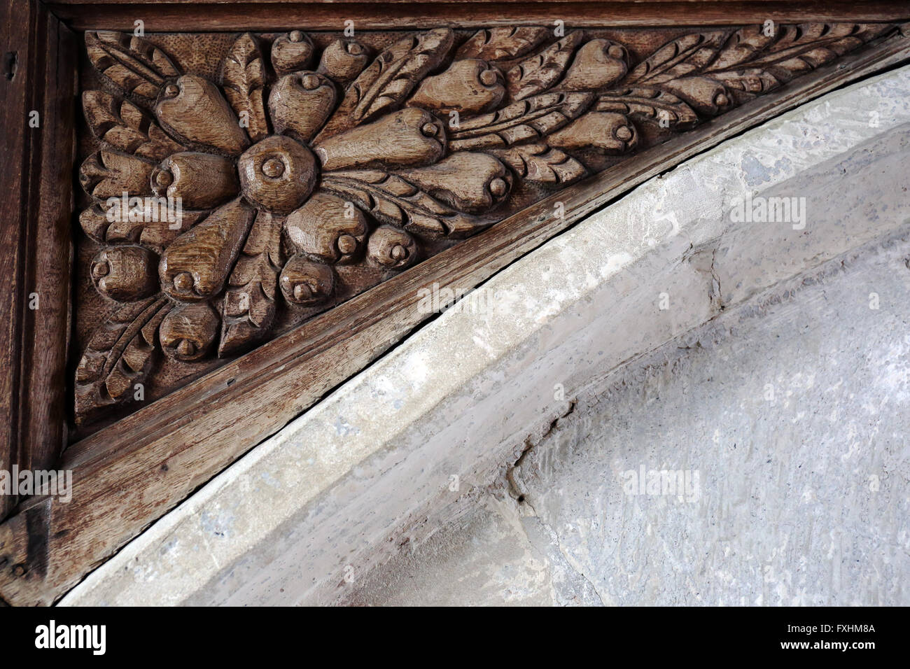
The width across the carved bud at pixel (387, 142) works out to 0.03m.
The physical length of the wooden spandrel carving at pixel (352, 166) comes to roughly 0.48m.
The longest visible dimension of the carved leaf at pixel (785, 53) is 0.12m.
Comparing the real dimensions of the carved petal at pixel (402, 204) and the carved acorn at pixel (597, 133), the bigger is the carved petal.
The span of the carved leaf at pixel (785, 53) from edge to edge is 0.03m.
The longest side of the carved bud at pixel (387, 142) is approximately 0.07m.
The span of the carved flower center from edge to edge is 0.04m.
